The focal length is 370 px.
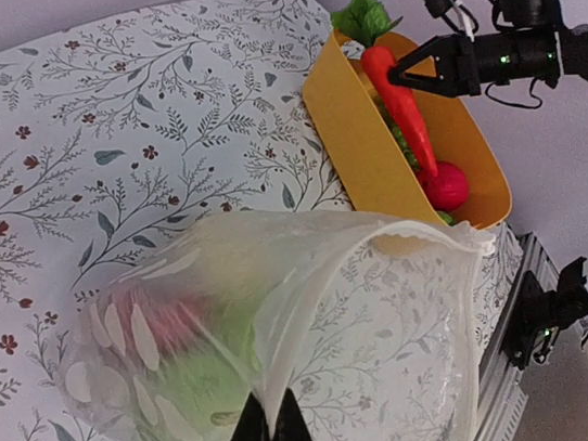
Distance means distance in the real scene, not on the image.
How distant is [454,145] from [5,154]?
57.5cm

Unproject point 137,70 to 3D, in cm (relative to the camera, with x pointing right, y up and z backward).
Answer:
(-18.9, 18.3, -39.8)

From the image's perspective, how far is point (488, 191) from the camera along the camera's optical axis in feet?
1.571

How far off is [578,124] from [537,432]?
0.541 metres

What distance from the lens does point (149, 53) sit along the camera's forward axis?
16.41 inches

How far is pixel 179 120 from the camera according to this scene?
0.397 meters

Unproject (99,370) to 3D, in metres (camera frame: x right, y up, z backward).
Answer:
(-0.159, -0.125, -0.259)

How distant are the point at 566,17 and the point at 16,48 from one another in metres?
0.813

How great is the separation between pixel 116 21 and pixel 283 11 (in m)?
0.303

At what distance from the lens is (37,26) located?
347mm

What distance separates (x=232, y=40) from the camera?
19.53 inches

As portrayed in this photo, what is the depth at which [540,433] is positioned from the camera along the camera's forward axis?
46.9 centimetres

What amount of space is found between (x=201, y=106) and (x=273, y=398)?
15.63 inches

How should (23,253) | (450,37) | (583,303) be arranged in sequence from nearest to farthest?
(23,253) → (450,37) → (583,303)

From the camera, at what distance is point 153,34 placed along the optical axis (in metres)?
0.434

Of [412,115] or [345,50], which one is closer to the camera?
[412,115]

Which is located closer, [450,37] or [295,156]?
[450,37]

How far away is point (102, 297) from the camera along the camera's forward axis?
28.0 centimetres

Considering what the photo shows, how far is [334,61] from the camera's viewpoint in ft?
1.347

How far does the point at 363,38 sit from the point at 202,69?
0.210 meters

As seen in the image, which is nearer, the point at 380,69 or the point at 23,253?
the point at 23,253

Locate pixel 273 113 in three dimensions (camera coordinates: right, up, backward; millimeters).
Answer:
(-25, 140, -468)

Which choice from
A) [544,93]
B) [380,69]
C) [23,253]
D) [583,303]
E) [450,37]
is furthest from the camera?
[544,93]
